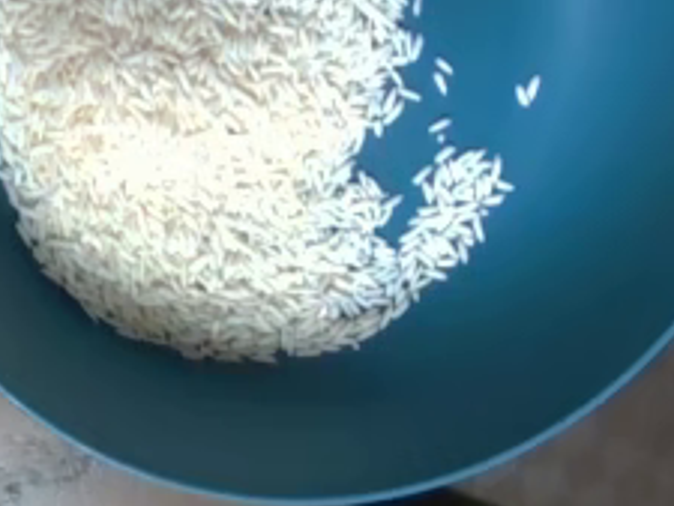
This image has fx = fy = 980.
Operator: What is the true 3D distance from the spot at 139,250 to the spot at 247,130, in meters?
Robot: Around 0.039 meters, point to point.
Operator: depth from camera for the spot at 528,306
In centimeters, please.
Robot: Around 25.6 centimeters.
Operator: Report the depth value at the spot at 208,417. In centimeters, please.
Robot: That's 22.9 centimeters.
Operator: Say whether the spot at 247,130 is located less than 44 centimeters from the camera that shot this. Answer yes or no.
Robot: Yes.
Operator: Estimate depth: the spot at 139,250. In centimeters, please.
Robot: Roughly 23.5 centimeters from the viewpoint.
